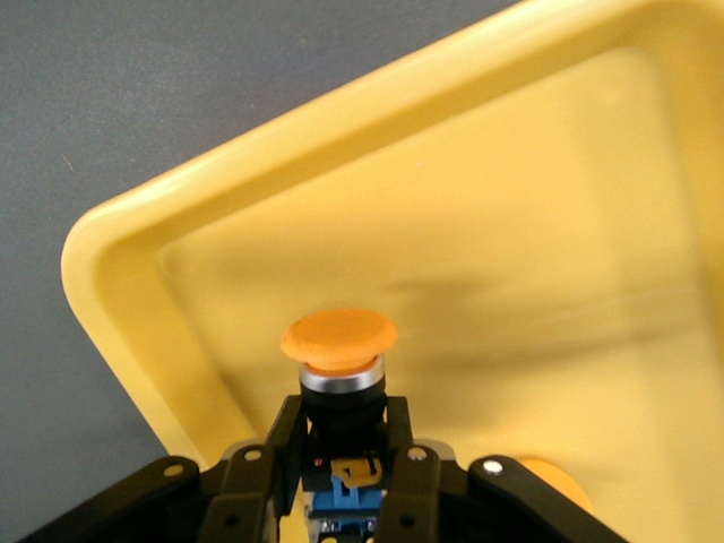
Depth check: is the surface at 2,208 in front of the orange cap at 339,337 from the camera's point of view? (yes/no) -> No.
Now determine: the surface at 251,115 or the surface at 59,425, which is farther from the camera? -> The surface at 59,425.
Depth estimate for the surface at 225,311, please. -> Around 8.0 inches.
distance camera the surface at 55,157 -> Around 7.5 inches.
